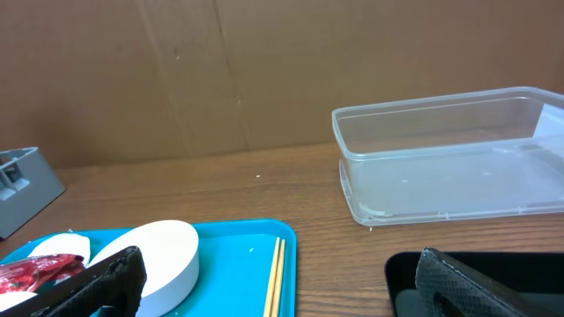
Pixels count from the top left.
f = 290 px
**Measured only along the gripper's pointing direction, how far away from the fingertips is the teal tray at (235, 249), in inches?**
8.3 in ahead.

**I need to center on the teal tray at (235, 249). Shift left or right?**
Left, I think.

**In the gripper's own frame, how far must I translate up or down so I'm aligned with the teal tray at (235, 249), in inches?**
For the arm to point straight at the teal tray at (235, 249), its up/down shift in gripper coordinates is 7.4 in down.

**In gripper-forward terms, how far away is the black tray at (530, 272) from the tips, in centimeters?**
I'd say 11.4 cm.

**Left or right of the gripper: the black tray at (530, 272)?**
Confirmed: right.

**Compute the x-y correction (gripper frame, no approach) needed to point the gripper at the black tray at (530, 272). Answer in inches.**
Shift 8.6 in to the right and 4.9 in down.

